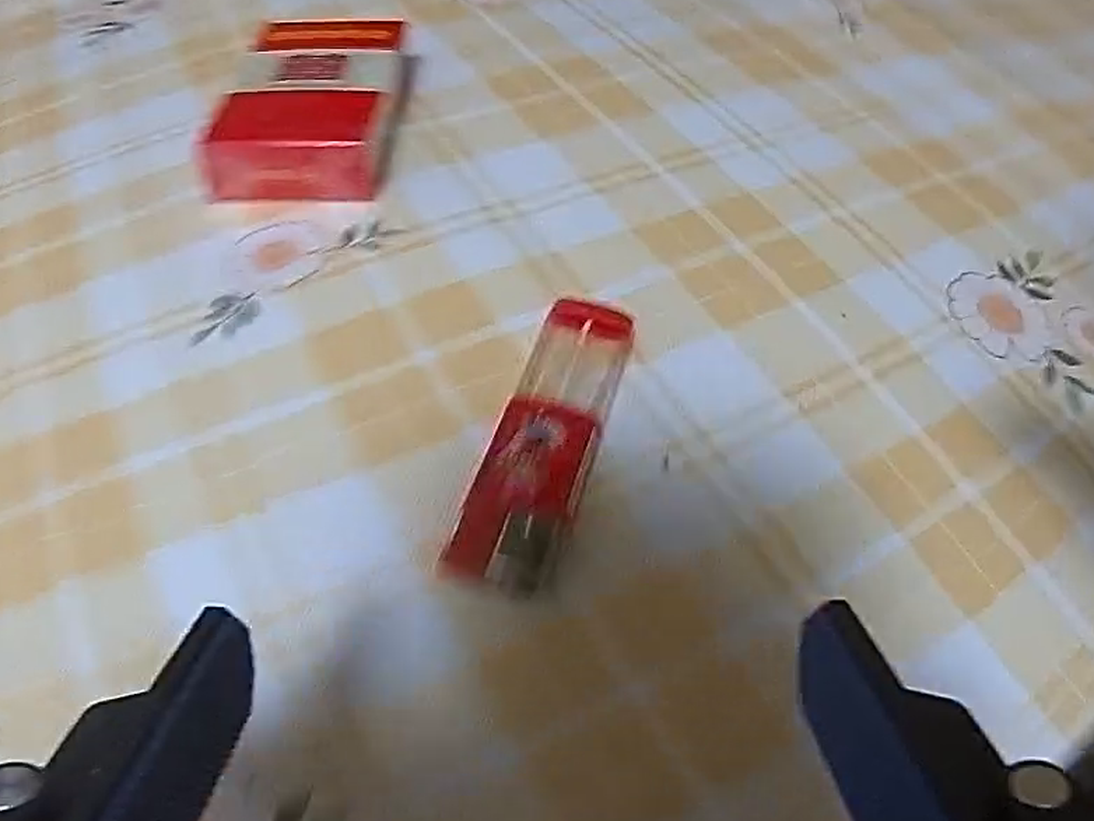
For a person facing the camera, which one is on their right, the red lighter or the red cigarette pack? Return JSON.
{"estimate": "the red cigarette pack"}
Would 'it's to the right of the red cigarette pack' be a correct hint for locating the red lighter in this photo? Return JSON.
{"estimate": "yes"}
